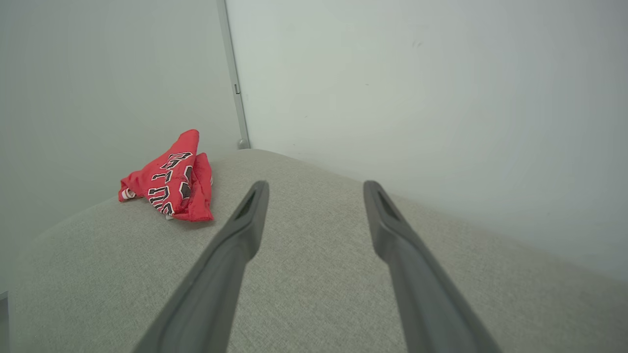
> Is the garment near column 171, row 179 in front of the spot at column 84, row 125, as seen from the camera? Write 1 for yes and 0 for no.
1
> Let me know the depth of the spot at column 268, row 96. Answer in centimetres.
The spot at column 268, row 96 sits about 85 centimetres away.
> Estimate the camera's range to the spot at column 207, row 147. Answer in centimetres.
It's roughly 90 centimetres from the lens.
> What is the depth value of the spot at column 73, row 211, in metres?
Its depth is about 0.64 metres.
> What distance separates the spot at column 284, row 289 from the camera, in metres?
0.26 metres or so.
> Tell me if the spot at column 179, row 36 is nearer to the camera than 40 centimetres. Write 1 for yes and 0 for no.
0
